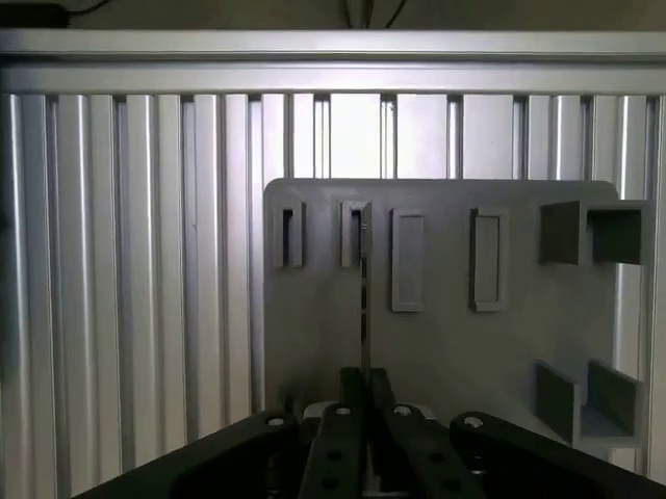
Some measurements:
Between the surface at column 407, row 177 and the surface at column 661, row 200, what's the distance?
Approx. 15.8 cm
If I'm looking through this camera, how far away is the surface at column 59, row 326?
Approx. 24.8 cm
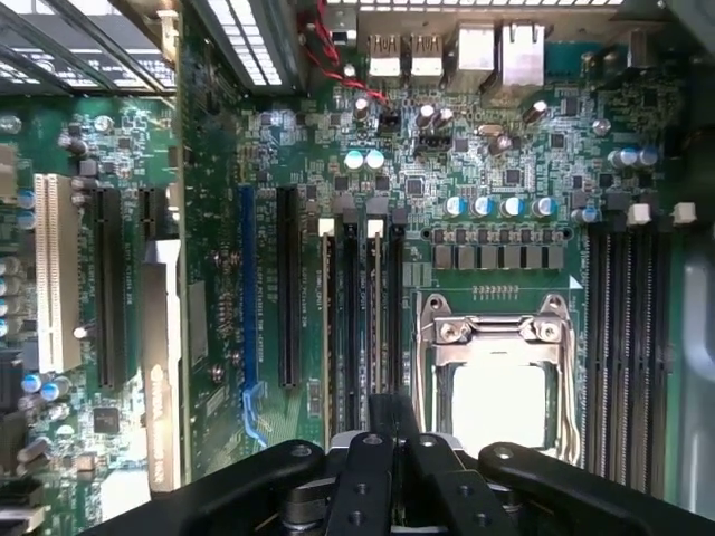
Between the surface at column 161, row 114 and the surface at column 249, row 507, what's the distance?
Approx. 17.7 cm
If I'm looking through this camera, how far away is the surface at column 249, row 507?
Approx. 8.9 cm
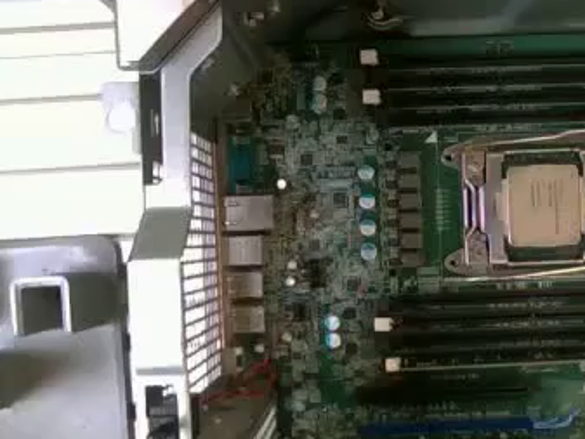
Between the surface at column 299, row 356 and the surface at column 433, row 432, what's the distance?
Approx. 8.0 cm
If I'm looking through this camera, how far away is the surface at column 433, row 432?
Approx. 34.0 cm
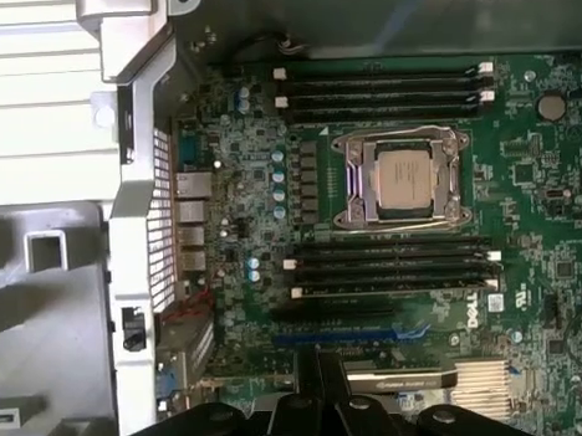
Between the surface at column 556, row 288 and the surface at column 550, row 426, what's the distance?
Approx. 10.4 cm
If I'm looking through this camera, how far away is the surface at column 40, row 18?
Approx. 37.8 cm
